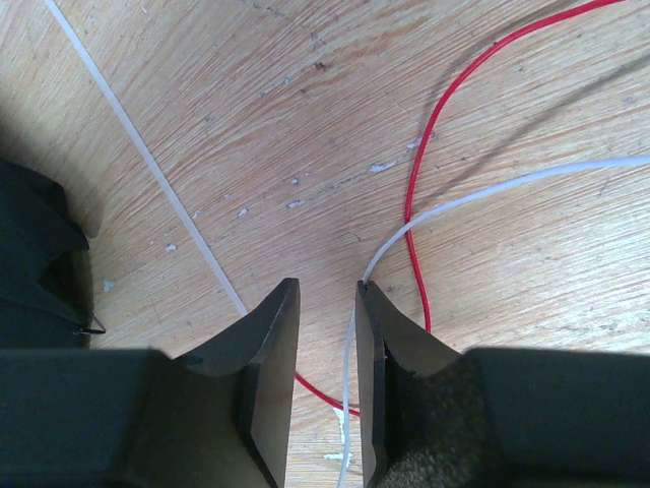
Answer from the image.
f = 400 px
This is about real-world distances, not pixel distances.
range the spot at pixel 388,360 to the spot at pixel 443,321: 8 centimetres
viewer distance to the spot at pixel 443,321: 14 centimetres
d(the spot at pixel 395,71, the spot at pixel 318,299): 9 centimetres
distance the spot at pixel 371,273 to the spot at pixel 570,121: 8 centimetres
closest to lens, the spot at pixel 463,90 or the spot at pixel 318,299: the spot at pixel 463,90
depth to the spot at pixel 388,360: 7 centimetres
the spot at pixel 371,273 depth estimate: 15 centimetres
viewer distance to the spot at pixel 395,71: 12 centimetres
